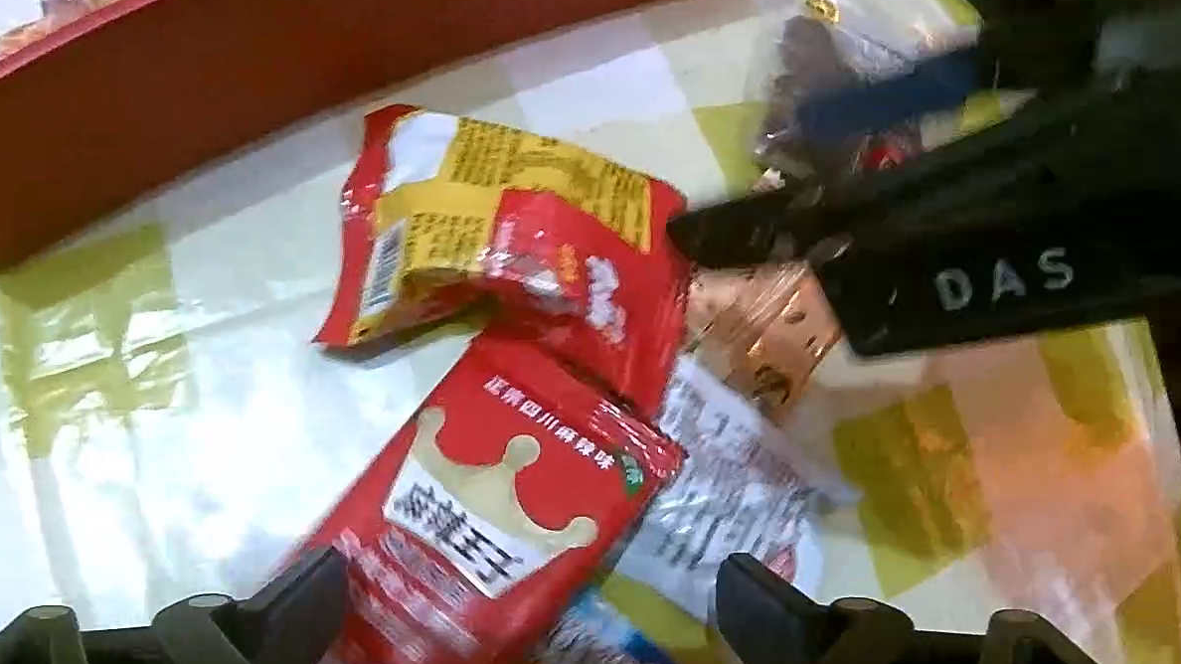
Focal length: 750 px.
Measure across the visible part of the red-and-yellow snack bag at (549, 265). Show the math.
Actual span ~ 9.3 cm
Opposite edges: (341, 222), (687, 294)
Span in the image = sqrt((687 - 341)**2 + (294 - 222)**2) = 353 px
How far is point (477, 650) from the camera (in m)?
0.147
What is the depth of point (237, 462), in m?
0.175
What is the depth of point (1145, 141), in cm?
7.0
